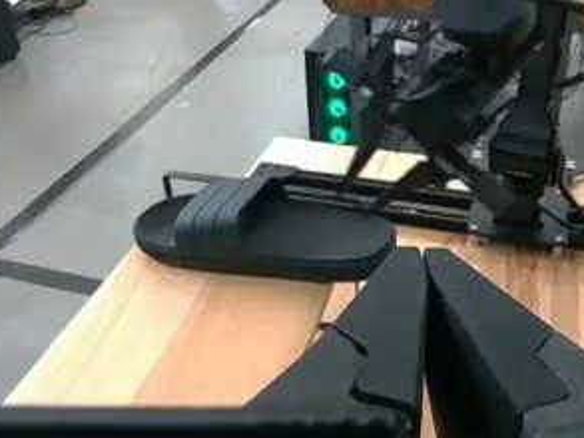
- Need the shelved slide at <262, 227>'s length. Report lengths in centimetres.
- 24.2 centimetres
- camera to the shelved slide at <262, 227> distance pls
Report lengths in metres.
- 0.586 metres
